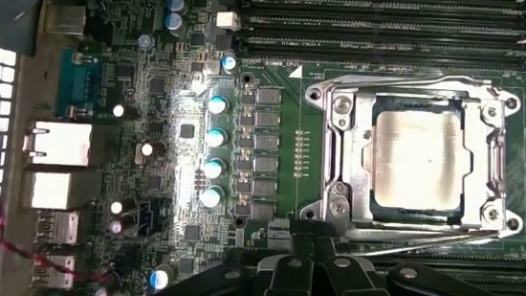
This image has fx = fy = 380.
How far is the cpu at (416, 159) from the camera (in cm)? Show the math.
Real size: about 4.4 cm
Edges: (416, 110), (416, 209)
Size in the image = 209 - 110 = 99 px
Depth = focal length * real size / size in the image = 380 * 4.4 / 99 = 16.9 cm
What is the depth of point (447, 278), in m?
0.11
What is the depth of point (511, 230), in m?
0.17
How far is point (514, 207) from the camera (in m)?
0.18
